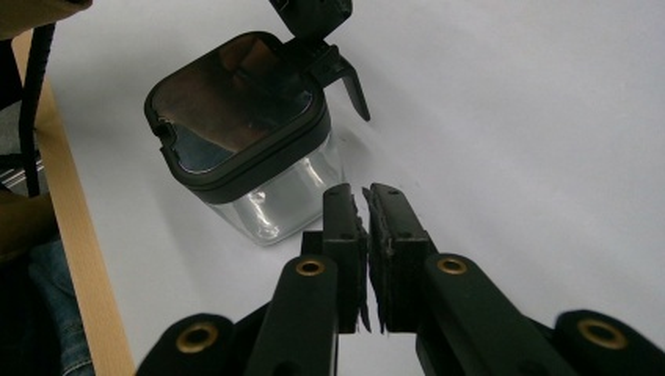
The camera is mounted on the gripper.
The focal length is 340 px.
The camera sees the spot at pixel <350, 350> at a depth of 176 mm.
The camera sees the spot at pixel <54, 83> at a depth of 326 mm.
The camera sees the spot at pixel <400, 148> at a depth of 227 mm.
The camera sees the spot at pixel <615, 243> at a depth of 178 mm.
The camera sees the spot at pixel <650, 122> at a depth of 206 mm.
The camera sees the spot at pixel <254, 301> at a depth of 197 mm.
